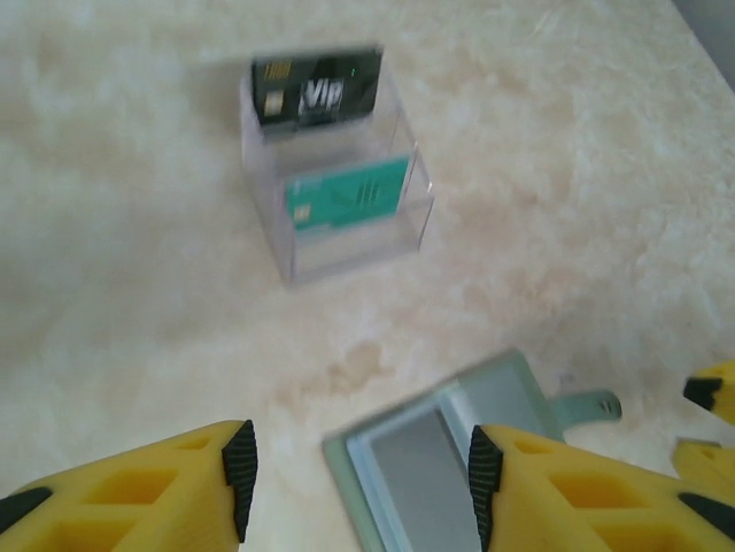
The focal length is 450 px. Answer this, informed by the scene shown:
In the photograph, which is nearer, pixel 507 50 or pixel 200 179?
pixel 200 179

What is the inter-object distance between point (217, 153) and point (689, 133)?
506mm

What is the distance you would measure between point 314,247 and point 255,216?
0.045 metres

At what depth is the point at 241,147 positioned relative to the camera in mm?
325

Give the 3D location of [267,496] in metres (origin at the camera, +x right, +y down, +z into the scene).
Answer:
(-0.052, 0.122, 0.253)

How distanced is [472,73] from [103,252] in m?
0.353

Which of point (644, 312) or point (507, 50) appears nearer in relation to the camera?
point (644, 312)

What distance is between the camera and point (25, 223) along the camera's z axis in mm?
265

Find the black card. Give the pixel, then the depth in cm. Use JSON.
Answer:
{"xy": [316, 90], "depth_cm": 28.9}

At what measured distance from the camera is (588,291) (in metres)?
0.374

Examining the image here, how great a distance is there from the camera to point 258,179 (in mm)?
292

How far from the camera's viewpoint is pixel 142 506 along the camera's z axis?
0.060 metres

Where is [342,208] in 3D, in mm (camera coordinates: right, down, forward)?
(-11, -47, 302)

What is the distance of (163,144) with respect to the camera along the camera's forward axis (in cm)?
30.8

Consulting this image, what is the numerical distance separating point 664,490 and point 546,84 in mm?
473

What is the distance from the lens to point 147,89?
0.319m

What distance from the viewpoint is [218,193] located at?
308mm

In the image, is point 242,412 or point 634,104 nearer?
point 242,412
